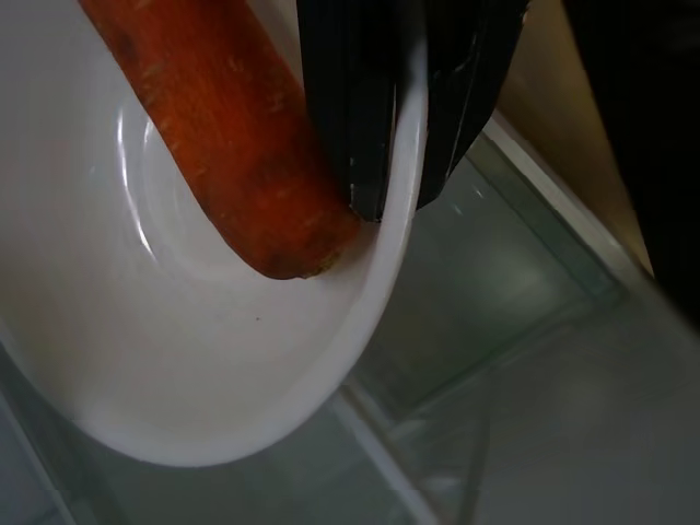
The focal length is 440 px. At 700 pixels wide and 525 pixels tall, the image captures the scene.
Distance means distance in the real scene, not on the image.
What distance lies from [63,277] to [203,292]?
47 millimetres

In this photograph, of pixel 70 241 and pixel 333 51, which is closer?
pixel 333 51

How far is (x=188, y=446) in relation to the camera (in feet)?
0.37

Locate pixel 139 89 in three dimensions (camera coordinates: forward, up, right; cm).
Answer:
(9.8, 4.2, -4.8)

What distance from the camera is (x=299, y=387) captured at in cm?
9.2

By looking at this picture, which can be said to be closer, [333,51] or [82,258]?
[333,51]

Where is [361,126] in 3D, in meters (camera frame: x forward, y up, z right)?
(0.068, 0.023, 0.002)

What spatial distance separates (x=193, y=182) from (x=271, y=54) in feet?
0.11

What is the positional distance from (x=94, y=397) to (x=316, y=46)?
12.0cm

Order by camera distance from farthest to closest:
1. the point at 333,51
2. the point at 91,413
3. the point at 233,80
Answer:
the point at 91,413 → the point at 233,80 → the point at 333,51

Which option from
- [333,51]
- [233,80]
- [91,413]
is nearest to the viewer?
[333,51]

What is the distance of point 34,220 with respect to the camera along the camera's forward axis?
149 mm

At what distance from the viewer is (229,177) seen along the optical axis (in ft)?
0.30

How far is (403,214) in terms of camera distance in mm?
71

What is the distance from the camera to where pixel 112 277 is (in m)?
0.16

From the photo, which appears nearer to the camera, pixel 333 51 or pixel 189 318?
pixel 333 51

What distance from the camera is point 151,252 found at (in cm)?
16.7

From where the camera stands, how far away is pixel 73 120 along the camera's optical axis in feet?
0.52

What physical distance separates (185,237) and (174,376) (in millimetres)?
55

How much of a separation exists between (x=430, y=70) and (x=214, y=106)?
0.05m

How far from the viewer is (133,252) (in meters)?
0.17

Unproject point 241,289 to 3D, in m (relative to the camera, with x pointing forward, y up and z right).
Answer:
(0.152, -0.006, -0.038)

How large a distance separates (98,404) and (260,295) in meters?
0.06
